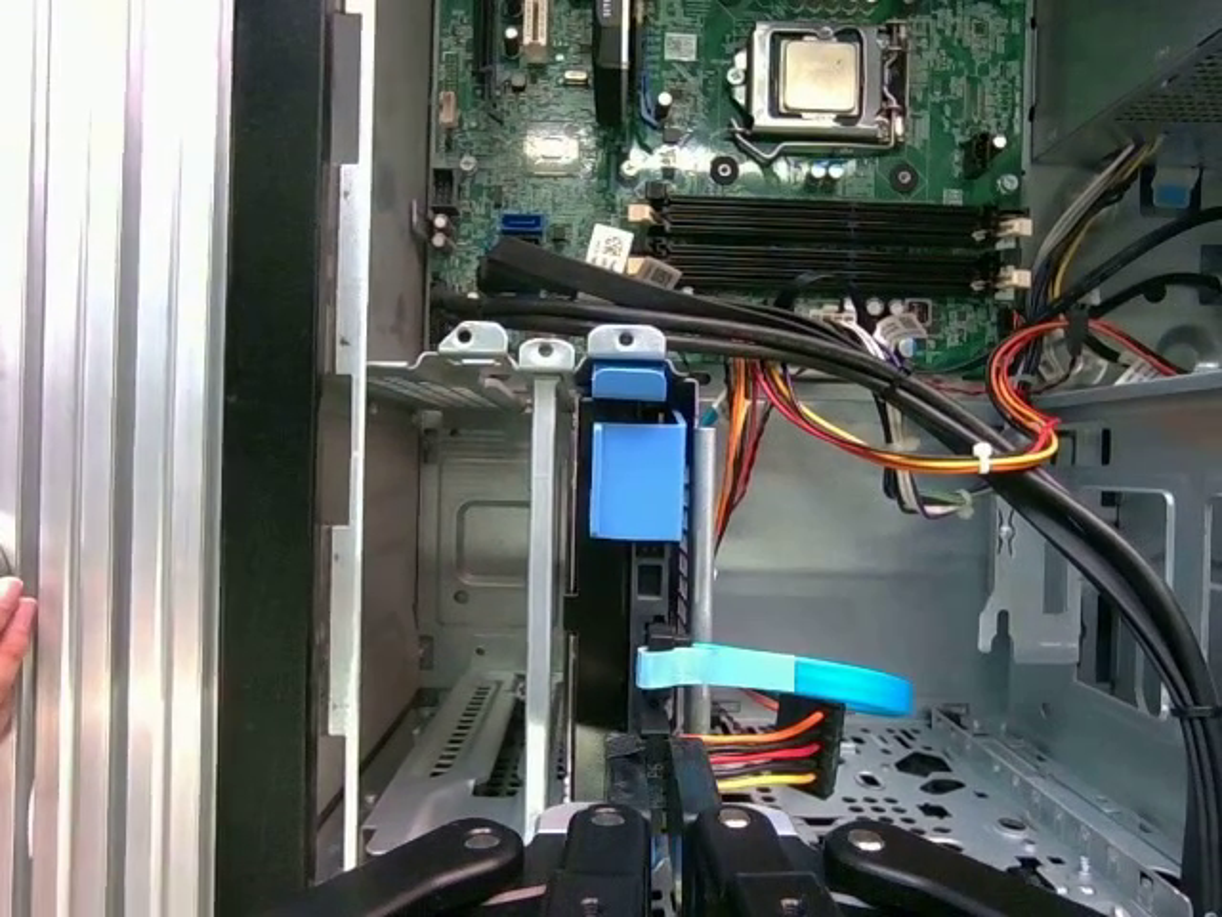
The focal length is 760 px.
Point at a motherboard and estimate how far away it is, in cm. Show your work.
Location: (816, 153)
Opposite edges: (431, 172), (1021, 185)
Size in pixels = sqrt((1021 - 431)^2 + (185 - 172)^2) = 590 px
Actual size ≈ 24.2 cm
Depth = focal length * actual size / size in pixels = 760 * 24.2 / 590 = 31.2 cm
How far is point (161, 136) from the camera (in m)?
0.321
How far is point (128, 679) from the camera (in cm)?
32.1
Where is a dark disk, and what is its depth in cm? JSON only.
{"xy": [722, 170], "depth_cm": 30.9}
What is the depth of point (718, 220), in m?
0.302
